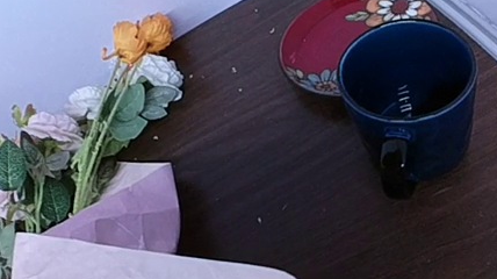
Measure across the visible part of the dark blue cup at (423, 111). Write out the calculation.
Actual size ~ 11.1 cm
Edge pixels: (385, 26), (450, 170)
Size in pixels = sqrt((450 - 385)**2 + (170 - 26)**2) = 158 px
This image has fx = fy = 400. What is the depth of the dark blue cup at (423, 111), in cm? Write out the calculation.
Depth = focal length * actual size / size in pixels = 400 * 11.1 / 158 = 28.1 cm
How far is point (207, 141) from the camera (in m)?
0.375
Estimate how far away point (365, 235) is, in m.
0.277
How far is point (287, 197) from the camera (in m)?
0.314
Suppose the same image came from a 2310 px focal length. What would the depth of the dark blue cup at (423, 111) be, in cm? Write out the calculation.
Depth = focal length * actual size / size in pixels = 2310 * 11.1 / 158 = 162.3 cm
